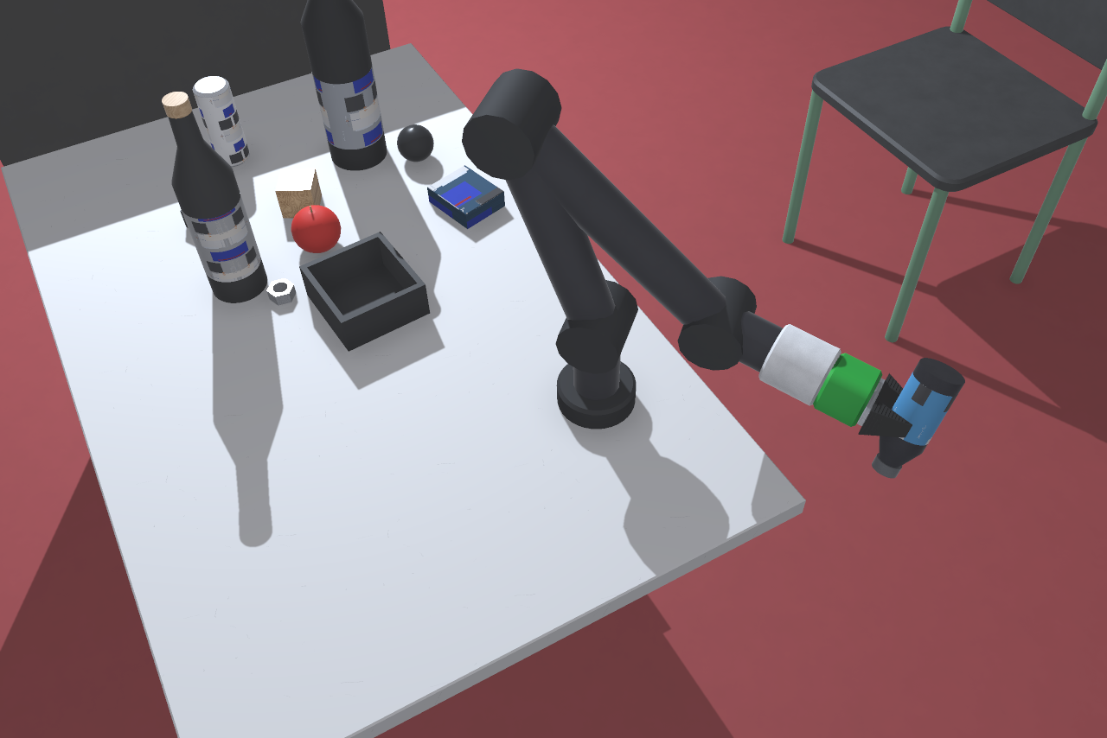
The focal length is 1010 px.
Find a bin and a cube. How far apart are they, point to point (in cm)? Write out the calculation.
Bin: at (363, 286), depth ≈ 139.9 cm
Cube: at (297, 190), depth ≈ 146.4 cm
Offset in the image plane ≈ 17.9 cm
Depth offset = 146.4 − 139.9 = 6.5 cm
Straight-line distance = √(offset in the image plane² + depth offset²) = √(17.9² + 6.5²) = 19.0 cm
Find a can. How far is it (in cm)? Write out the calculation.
Position in the image: (221, 119)
Edges: (207, 76), (236, 165)
Size in pixels = √((236 − 207)² + (165 − 76)²) = 94 px
True size ≈ 13.8 cm
Depth = focal length × true size ÷ size in pixels = 1010 × 13.8 ÷ 94 = 148.3 cm
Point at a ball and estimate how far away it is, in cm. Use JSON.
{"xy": [415, 143], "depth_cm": 154.2}
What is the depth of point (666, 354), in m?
1.310
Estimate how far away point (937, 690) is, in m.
1.746
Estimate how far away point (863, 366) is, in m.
1.125
